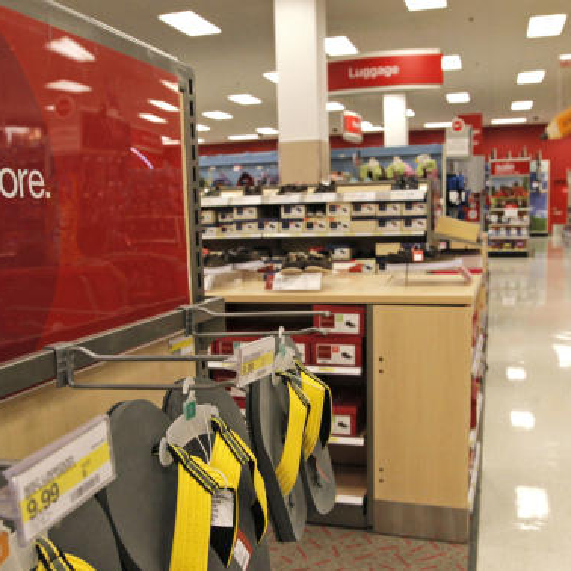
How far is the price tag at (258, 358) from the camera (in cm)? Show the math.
Edge pixels: (275, 335), (236, 386)
True size ≈ 11.2 cm
Size in the image = √((275 − 236)² + (386 − 335)²) = 64 px
Focal length ≈ 680 px
Distance = focal length × true size / size in the image = 680 × 11.2 / 64 = 119.0 cm
